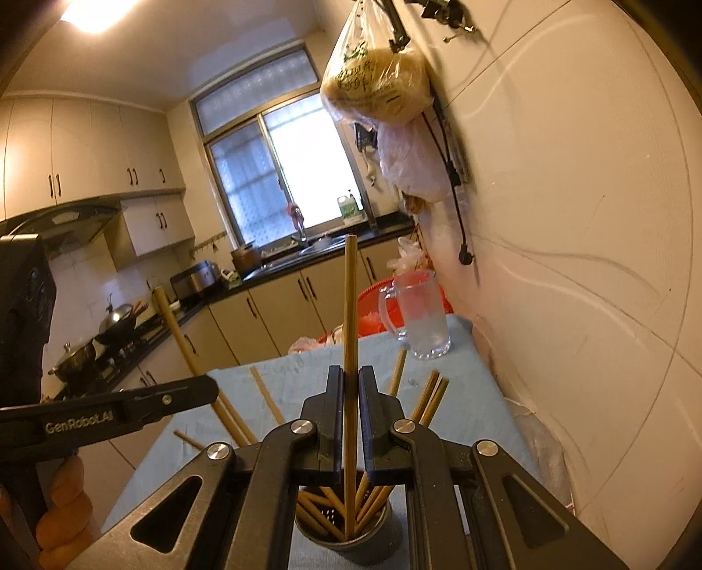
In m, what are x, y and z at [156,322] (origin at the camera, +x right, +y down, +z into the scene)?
(-1.338, 0.132, 1.572)

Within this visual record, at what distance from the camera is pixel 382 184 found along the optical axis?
5.982 ft

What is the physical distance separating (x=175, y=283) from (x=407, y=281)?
175.0cm

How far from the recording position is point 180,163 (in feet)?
5.975

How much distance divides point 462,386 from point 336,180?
6.348 ft

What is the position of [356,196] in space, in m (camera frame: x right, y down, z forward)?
(0.088, -0.825, 1.954)

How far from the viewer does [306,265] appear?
5.064 ft

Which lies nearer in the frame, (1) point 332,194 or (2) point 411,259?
(2) point 411,259

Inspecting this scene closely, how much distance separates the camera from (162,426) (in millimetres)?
1006

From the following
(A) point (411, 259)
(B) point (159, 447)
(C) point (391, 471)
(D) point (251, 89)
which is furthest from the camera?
(D) point (251, 89)

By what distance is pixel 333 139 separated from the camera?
72.38 inches

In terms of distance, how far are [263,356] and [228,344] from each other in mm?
275

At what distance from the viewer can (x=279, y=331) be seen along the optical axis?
172.2 cm

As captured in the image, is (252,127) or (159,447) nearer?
(159,447)

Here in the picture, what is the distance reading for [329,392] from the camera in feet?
0.324

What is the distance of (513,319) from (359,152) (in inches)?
69.54

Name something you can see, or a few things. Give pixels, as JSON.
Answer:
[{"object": "glass mug", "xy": [416, 315]}]

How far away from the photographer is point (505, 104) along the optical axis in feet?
0.772
